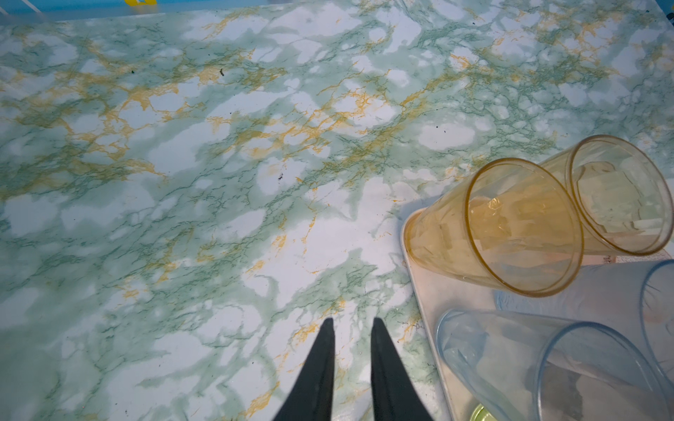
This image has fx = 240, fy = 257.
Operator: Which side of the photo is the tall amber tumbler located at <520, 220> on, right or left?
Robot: Right.
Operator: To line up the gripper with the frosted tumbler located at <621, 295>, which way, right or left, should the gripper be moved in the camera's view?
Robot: Right.
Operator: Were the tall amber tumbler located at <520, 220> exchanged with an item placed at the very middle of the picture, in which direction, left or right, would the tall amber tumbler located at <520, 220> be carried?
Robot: Left.
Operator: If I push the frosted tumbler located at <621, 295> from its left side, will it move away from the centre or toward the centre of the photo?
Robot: Away from the centre.
